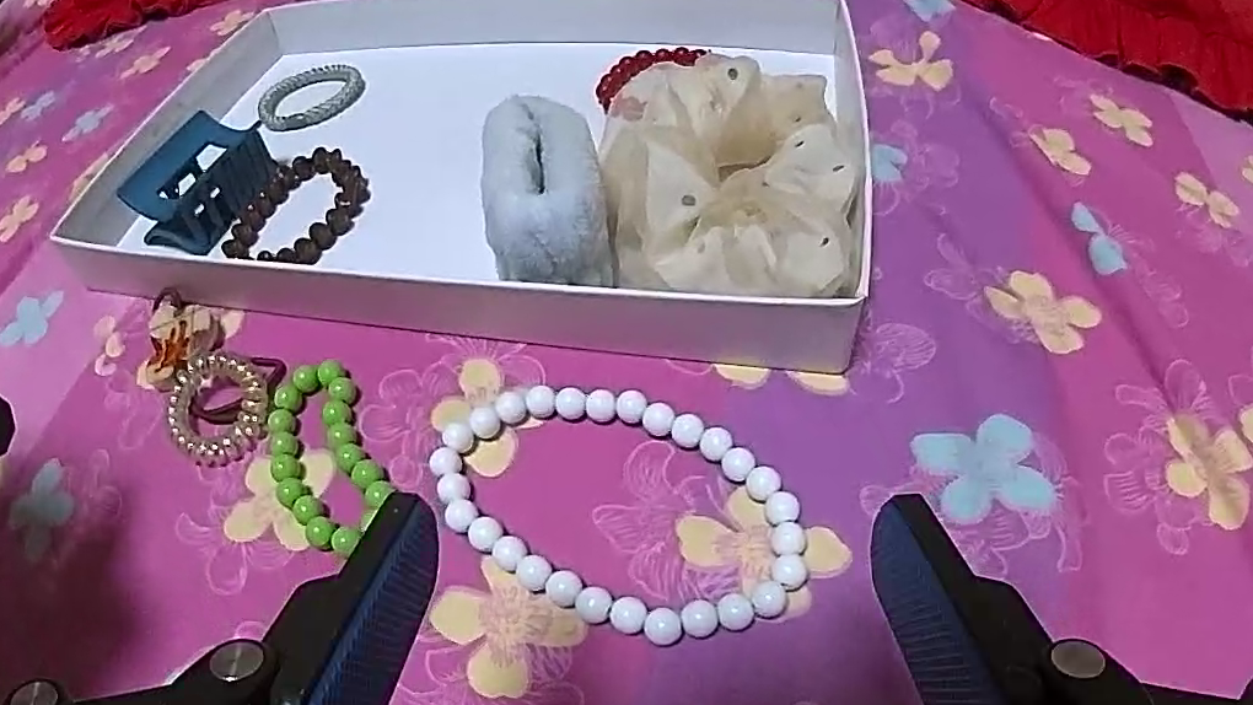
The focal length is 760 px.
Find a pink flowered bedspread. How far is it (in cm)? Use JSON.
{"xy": [1066, 227], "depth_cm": 25.8}
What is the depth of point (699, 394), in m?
0.23
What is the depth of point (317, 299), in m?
0.25
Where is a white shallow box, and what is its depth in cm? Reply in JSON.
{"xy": [514, 307], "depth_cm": 22.9}
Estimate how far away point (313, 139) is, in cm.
33.8
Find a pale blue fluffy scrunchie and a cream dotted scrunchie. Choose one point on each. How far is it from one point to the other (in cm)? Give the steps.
Pale blue fluffy scrunchie: pixel (544, 197), depth ~ 21.7 cm
Cream dotted scrunchie: pixel (735, 190), depth ~ 24.0 cm
Offset in the image plane ~ 5.8 cm
Depth offset = 24.0 - 21.7 = 2.3 cm
Distance = sqrt(offset in the image plane**2 + depth offset**2) = sqrt(5.8**2 + 2.3**2) = 6.2 cm
